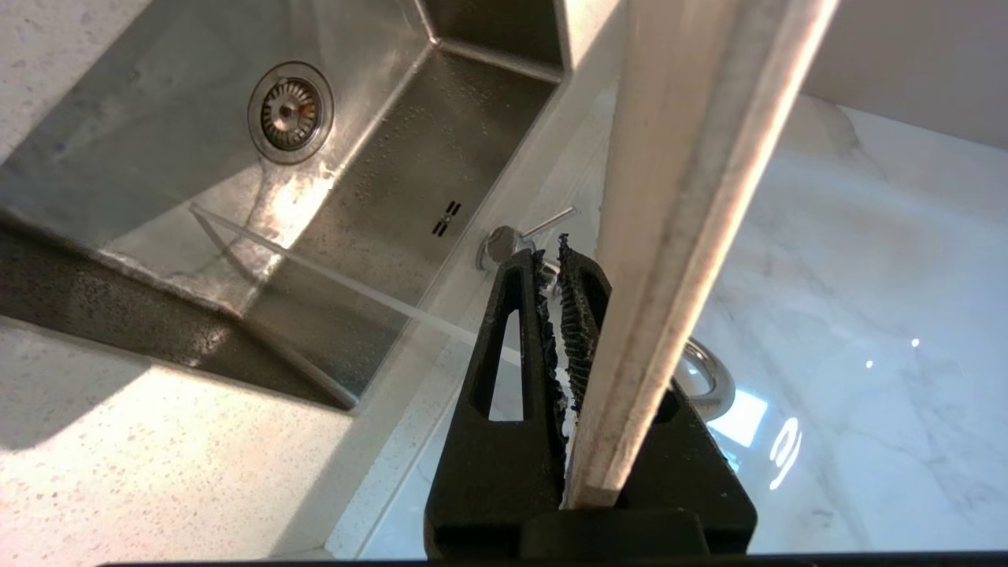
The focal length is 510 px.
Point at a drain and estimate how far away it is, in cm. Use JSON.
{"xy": [292, 95], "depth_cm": 57.4}
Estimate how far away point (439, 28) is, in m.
0.700
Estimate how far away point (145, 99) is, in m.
0.446
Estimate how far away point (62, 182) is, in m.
0.417
